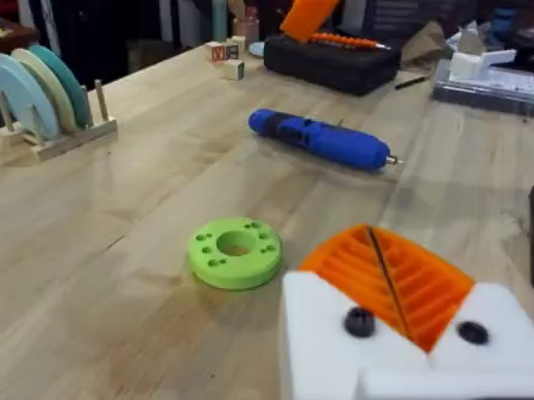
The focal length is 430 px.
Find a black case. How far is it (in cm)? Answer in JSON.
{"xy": [352, 70], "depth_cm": 76.8}
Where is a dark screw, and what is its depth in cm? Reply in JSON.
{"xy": [471, 330], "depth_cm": 11.0}
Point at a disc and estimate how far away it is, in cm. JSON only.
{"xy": [16, 81], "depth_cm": 52.3}
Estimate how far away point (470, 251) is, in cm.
45.2
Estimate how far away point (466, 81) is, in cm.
77.9
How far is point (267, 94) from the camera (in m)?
0.78
